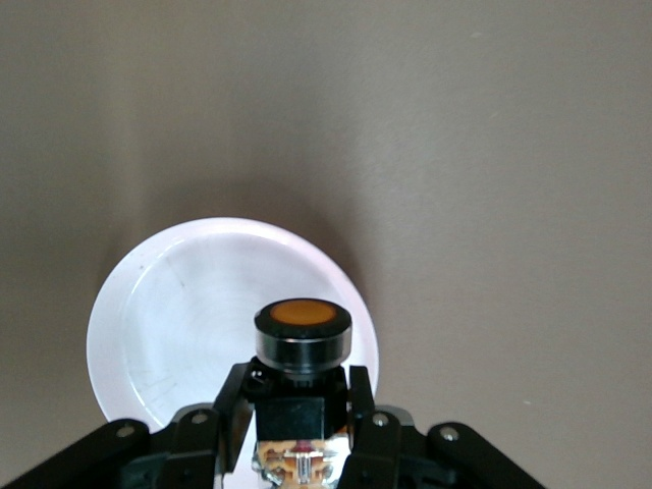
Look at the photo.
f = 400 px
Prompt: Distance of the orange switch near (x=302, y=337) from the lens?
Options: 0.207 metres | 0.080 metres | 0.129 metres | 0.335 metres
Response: 0.129 metres

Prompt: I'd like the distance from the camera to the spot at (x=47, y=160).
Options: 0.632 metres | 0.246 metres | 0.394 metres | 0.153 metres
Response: 0.246 metres

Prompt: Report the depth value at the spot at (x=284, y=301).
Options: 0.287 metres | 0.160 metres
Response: 0.160 metres

